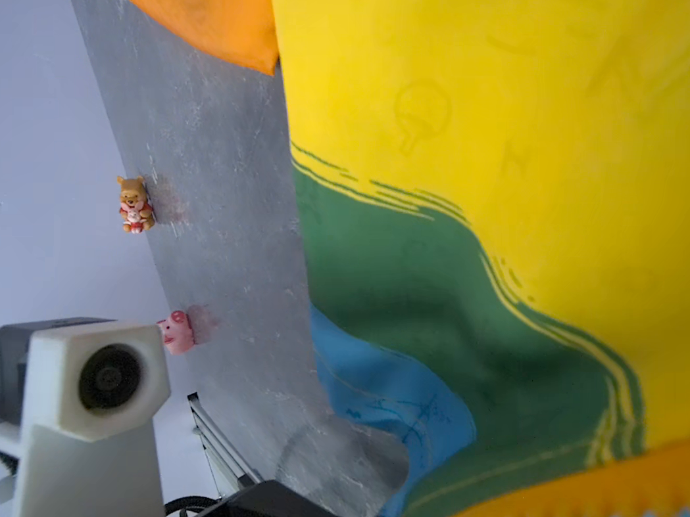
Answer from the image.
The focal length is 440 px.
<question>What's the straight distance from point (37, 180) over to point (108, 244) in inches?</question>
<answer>Approx. 3.8 inches</answer>
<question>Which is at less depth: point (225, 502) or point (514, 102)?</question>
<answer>Point (514, 102)</answer>
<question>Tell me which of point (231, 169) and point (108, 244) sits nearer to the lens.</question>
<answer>Point (231, 169)</answer>
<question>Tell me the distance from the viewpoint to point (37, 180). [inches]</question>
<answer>Approx. 22.4 inches</answer>
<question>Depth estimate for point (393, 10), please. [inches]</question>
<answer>Approx. 3.2 inches</answer>
